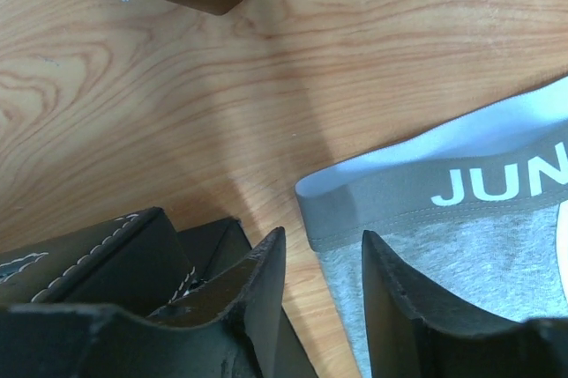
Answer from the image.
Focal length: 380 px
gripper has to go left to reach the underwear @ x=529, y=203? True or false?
False.
